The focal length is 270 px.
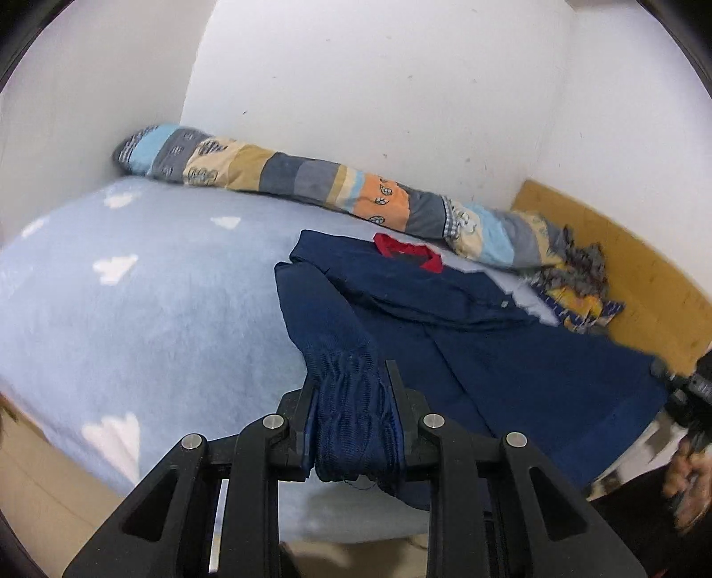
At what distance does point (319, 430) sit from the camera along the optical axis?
85mm

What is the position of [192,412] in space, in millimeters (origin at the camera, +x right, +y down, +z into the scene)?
(-138, 99, 193)

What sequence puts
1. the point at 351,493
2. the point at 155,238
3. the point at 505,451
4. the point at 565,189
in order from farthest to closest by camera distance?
the point at 565,189
the point at 155,238
the point at 351,493
the point at 505,451

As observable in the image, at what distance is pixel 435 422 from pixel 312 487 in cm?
16.9

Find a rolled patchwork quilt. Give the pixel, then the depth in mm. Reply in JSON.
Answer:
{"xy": [312, 182], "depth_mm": 813}

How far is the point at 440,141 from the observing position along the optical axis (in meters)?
1.233

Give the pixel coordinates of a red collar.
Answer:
(407, 251)

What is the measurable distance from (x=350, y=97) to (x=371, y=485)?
57.48 inches

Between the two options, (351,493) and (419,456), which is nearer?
(419,456)

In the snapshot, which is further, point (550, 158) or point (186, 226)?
point (550, 158)

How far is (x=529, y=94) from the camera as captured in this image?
1.020 metres

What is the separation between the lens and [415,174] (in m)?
1.337

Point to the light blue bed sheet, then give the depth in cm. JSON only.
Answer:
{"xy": [156, 311], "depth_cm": 26.9}

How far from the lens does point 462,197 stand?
1416 mm

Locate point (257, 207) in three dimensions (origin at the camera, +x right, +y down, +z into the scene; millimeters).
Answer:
(-258, -244, 684)

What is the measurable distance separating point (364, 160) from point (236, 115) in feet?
2.361

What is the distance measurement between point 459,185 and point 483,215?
483 mm

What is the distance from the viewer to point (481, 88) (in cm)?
104.5

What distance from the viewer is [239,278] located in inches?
14.98

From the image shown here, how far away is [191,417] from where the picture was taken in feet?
0.621

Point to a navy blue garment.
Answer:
[490, 356]

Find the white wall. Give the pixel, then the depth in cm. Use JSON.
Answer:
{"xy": [378, 89], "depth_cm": 107.3}

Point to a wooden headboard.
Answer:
(623, 266)
